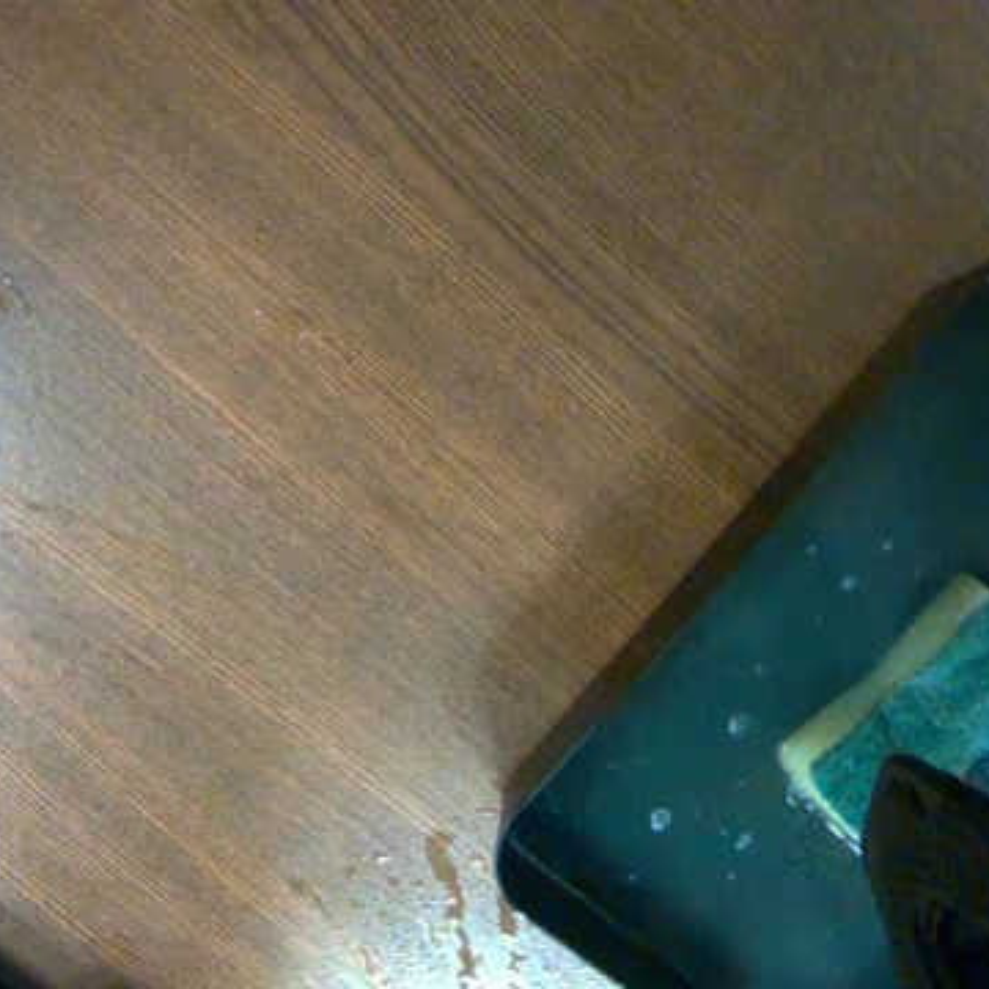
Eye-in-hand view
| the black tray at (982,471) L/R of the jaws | Right. |
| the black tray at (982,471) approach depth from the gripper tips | 0.21 m. |
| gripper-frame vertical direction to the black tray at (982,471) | Down. |
